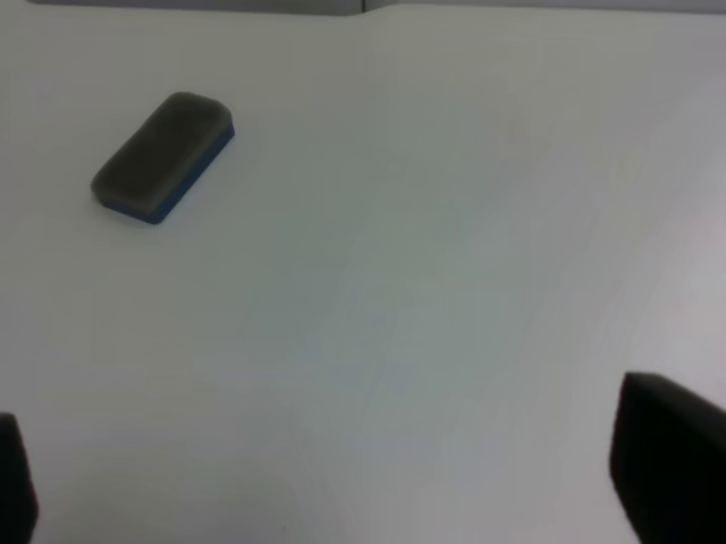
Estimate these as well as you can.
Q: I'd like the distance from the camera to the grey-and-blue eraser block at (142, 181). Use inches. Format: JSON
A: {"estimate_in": 19.0}
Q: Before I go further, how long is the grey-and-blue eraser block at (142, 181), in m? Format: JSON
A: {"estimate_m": 0.112}
